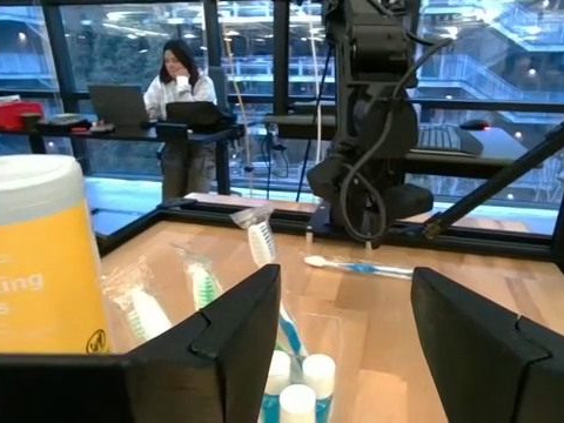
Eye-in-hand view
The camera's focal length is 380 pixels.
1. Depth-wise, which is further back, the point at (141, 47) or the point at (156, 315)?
The point at (141, 47) is farther.
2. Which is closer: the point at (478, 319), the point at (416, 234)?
The point at (478, 319) sits closer.
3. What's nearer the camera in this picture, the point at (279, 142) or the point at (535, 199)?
The point at (279, 142) is closer to the camera.
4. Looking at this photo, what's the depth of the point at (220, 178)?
About 2.46 metres.
